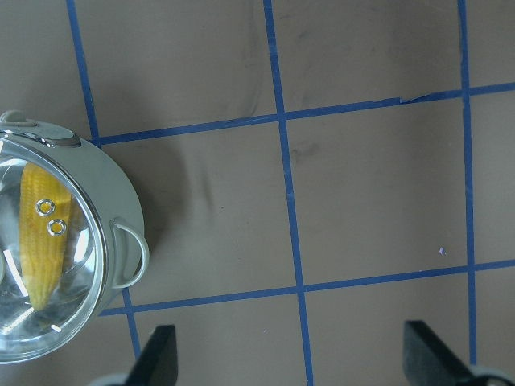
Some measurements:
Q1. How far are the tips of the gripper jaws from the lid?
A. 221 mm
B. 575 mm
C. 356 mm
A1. C. 356 mm

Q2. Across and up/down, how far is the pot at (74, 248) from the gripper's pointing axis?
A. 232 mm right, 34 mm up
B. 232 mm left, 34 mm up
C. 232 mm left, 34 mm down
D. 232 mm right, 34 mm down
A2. C. 232 mm left, 34 mm down

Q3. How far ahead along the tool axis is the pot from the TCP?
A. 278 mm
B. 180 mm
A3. A. 278 mm

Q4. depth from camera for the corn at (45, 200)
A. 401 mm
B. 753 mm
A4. A. 401 mm

